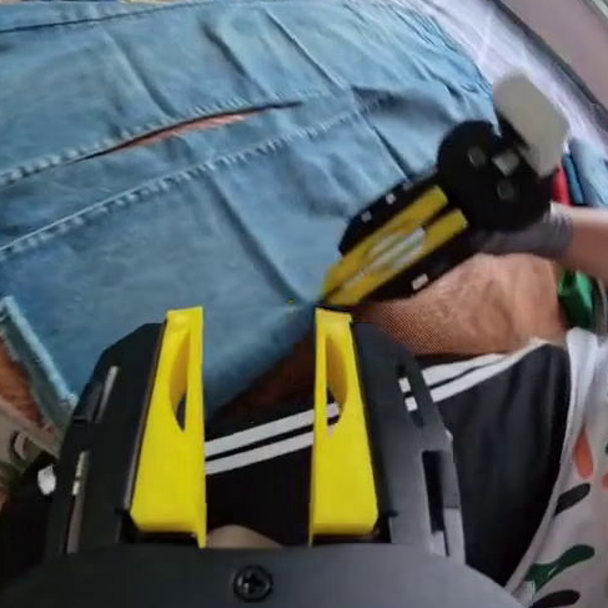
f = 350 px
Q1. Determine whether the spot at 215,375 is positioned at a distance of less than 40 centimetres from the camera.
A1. Nope.

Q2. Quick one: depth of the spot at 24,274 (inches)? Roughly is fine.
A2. 15 inches.

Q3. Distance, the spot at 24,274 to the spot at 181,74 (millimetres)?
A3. 484 millimetres.

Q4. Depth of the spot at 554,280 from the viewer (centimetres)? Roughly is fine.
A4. 104 centimetres.

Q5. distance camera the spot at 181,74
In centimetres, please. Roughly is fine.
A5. 58 centimetres.

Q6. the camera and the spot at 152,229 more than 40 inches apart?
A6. Nope.

